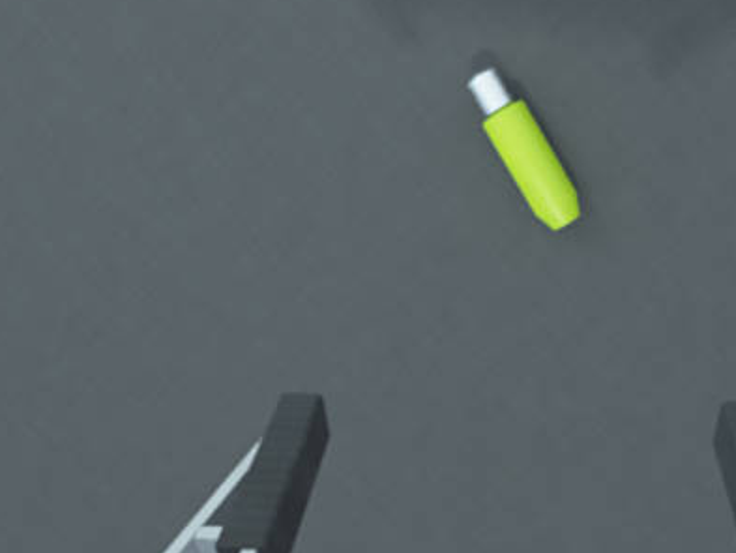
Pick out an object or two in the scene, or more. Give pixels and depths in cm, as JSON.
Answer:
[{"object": "plug", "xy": [525, 150], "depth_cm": 20.6}]

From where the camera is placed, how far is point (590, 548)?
9.67 inches

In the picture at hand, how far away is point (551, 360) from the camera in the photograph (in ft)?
0.767

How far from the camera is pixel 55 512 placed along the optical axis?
0.338 metres

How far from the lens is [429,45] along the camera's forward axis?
22.4 cm

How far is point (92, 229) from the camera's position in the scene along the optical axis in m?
0.292

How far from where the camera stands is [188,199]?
10.75 inches

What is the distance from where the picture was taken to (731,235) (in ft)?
0.656

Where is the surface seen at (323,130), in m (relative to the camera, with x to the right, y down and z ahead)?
(-0.013, -0.050, 0.246)

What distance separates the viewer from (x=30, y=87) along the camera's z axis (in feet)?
0.938
